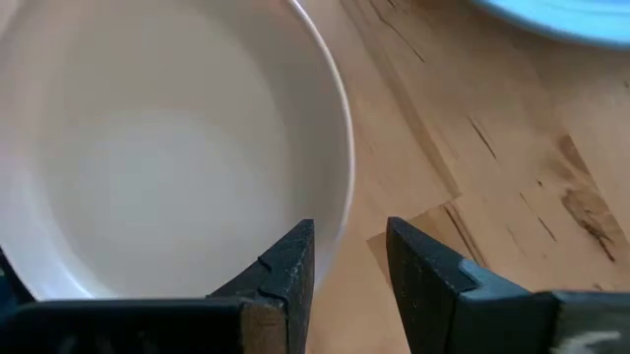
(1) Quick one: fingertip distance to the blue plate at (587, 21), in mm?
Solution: about 96 mm
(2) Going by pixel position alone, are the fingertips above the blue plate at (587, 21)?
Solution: no
